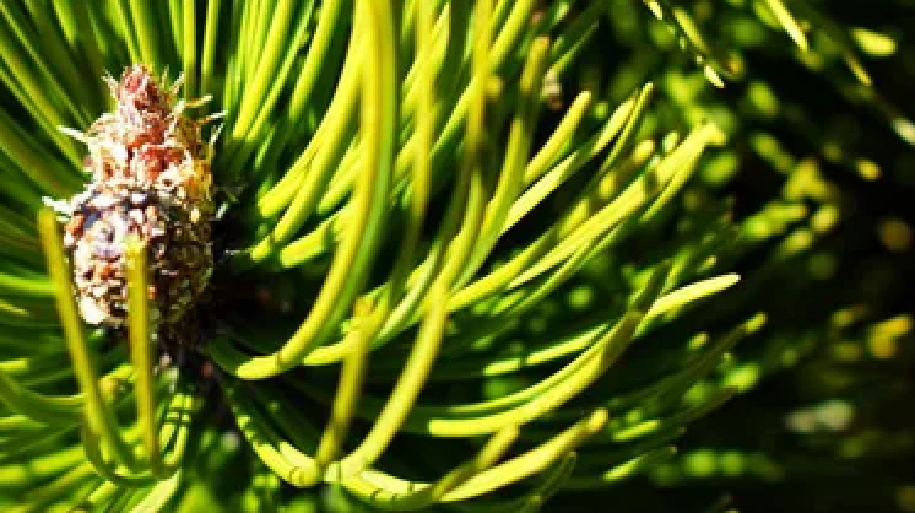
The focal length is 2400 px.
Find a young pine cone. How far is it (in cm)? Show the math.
Pixel: (143, 207)
Opposite edges: (123, 325), (148, 69)
Span in the image = √((148 - 123)² + (325 - 69)²) = 257 px
Real span ≈ 1.8 cm
Distance from the camera = focal length · real span / span in the image = 2400 · 1.8 / 257 = 16.8 cm
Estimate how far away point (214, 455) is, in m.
0.190
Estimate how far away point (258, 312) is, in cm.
18.2
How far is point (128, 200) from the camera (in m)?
0.167
